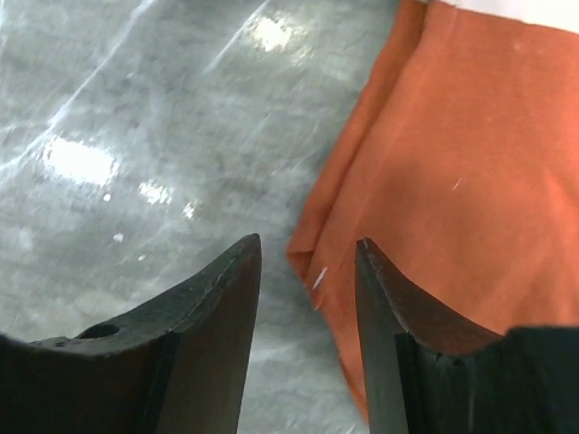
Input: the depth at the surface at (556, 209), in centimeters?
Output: 17.0
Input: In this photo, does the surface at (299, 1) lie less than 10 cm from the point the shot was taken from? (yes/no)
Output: No.
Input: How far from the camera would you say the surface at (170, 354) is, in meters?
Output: 0.069
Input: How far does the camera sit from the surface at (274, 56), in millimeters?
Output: 165
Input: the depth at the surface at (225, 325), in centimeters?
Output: 10.2
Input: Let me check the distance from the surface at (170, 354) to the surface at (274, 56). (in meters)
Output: 0.123
